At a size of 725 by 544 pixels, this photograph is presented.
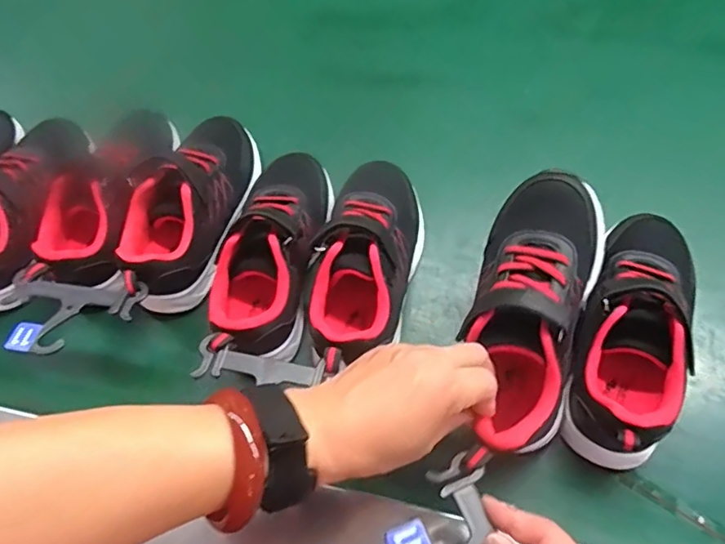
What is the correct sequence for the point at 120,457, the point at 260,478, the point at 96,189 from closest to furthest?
the point at 120,457 → the point at 260,478 → the point at 96,189

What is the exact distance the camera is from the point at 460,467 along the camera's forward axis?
343 millimetres

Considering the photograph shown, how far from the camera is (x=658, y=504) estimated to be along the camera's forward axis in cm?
37.7

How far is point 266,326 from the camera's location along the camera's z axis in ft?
1.336

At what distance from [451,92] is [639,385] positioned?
0.396 metres

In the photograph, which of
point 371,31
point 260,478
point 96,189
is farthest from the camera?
point 371,31

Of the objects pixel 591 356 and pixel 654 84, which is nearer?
pixel 591 356

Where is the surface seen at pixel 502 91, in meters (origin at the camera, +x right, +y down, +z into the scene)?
(0.158, -0.204, 0.627)

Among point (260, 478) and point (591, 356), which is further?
point (591, 356)

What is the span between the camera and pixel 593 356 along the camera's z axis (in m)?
0.368

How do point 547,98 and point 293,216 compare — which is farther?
point 547,98

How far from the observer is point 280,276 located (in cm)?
42.2

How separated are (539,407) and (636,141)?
358mm

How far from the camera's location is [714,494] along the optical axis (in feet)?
1.240

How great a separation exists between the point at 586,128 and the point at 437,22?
224 mm

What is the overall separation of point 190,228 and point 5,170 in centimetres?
19.7

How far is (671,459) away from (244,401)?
306 millimetres

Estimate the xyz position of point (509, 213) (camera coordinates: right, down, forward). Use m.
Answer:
(0.105, -0.042, 0.397)

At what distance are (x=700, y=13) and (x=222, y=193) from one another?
1.835 feet

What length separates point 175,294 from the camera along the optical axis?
462mm

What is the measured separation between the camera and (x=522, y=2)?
65.8cm

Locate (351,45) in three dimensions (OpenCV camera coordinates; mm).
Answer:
(-13, -275, 673)

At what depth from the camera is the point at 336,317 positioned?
444 mm
